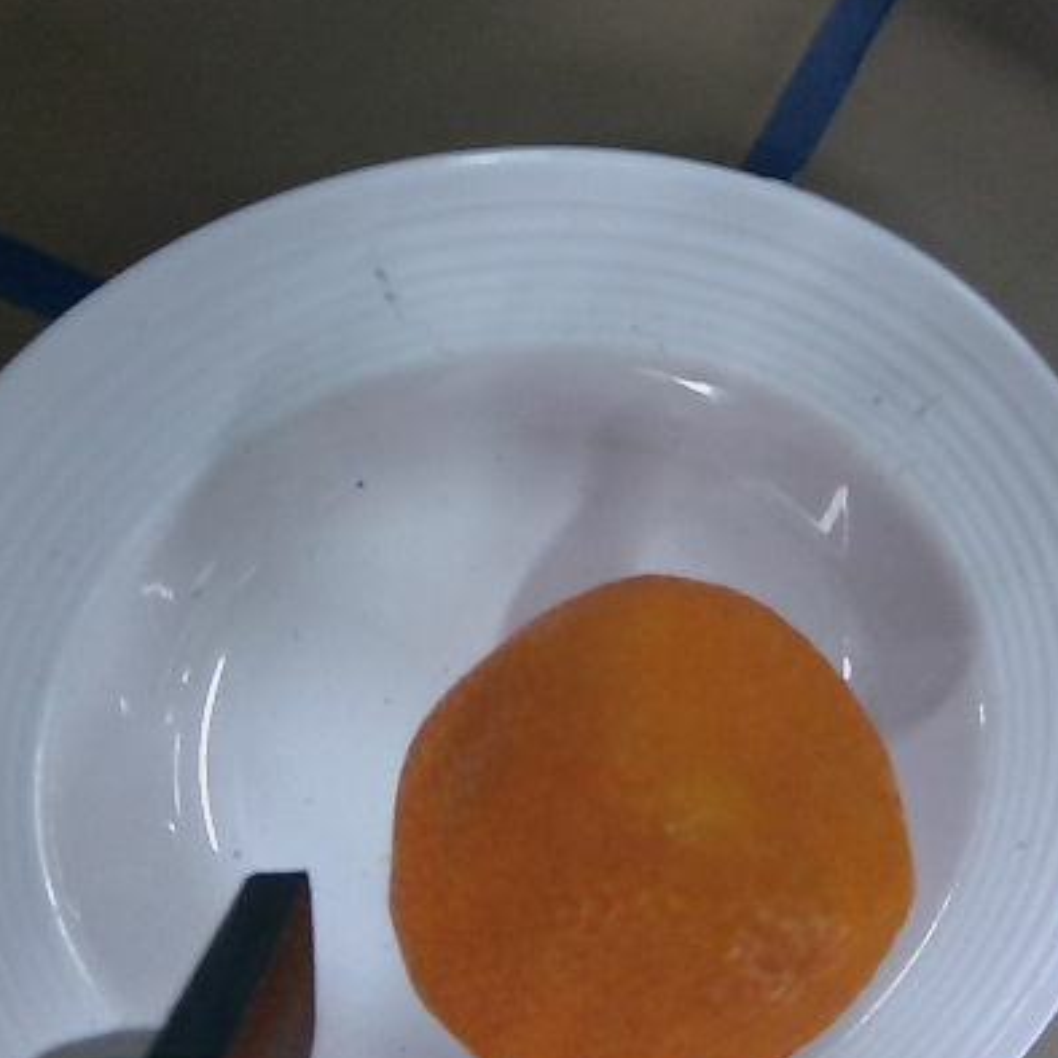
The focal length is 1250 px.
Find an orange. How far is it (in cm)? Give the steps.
Pixel: (651, 855)
Endpoints: (436, 1012), (850, 691)
Span in pixels = √((850 - 436)² + (1012 - 691)²) = 524 px
True span ≈ 7.5 cm
Depth = focal length · true span / span in pixels = 1250 · 7.5 / 524 = 17.9 cm
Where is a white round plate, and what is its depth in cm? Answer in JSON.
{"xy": [425, 398], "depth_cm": 19.2}
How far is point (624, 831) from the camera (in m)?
0.17
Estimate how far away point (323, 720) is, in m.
0.22
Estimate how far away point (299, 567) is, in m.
0.21
